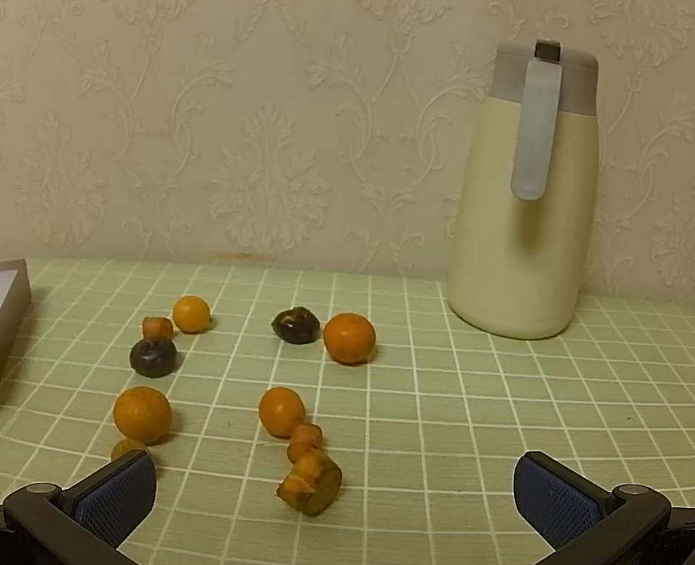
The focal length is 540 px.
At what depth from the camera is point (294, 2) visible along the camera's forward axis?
514 mm

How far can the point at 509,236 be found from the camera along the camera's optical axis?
0.462m

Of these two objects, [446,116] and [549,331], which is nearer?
[549,331]

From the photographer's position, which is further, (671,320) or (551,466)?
(671,320)

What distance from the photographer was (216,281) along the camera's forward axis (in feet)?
1.894

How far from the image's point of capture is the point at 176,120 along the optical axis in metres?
0.569

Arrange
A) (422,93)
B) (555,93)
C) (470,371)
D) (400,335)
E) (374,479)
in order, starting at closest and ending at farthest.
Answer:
(374,479), (555,93), (470,371), (400,335), (422,93)

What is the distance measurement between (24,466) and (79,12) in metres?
0.488

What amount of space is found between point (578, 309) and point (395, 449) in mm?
317

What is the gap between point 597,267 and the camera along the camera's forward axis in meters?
0.615

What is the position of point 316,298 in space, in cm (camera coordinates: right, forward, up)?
(-3.1, 55.4, -1.6)

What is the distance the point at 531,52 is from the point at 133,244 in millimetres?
488

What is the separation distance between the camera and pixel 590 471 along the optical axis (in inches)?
13.42

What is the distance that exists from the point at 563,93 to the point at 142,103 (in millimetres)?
434

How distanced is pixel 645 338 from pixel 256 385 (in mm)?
403

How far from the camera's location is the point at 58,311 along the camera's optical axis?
0.500 m

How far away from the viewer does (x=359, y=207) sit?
602 millimetres

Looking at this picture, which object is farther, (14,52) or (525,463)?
(14,52)

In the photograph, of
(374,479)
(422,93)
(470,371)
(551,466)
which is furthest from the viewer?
(422,93)

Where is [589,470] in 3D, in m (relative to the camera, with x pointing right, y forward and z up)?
(0.171, 0.341, -0.129)

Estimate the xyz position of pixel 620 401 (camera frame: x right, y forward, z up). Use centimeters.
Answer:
(23.4, 41.7, -9.8)

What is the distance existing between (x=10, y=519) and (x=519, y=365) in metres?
0.442

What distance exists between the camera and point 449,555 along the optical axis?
10.76 inches
